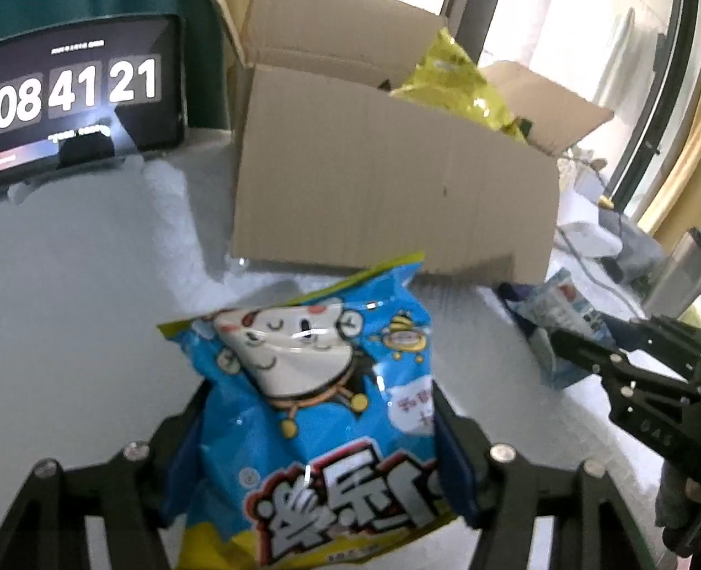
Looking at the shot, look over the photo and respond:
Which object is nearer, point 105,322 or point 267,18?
point 105,322

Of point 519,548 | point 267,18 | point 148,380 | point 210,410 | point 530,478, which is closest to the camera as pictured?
point 519,548

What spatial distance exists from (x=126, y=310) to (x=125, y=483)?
145 millimetres

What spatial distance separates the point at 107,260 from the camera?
191 millimetres

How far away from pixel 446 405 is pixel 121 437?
0.142 metres

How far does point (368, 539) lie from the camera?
79 millimetres

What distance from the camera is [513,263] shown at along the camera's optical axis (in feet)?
0.829

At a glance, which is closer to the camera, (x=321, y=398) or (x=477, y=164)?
(x=321, y=398)

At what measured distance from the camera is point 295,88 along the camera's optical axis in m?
0.159

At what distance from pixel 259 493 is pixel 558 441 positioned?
21.6cm

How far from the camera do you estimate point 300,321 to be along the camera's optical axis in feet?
0.354

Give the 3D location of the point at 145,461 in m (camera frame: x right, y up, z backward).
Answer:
(-0.050, -0.044, -0.065)

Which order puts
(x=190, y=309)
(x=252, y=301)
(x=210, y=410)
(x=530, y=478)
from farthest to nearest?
(x=252, y=301) → (x=190, y=309) → (x=210, y=410) → (x=530, y=478)

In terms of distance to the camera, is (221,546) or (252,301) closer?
(221,546)

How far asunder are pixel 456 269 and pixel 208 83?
35.6 centimetres

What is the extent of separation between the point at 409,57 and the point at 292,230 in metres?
0.355

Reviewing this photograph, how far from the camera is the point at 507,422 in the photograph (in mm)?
194

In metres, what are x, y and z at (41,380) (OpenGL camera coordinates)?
(-0.162, -0.049, -0.118)

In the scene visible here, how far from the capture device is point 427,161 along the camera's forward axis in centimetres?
20.0

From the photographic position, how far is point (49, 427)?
105 millimetres

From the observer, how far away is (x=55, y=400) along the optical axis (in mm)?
116

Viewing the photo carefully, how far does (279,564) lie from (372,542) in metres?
0.028

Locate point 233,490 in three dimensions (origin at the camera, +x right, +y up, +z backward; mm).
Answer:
(-32, -58, -78)
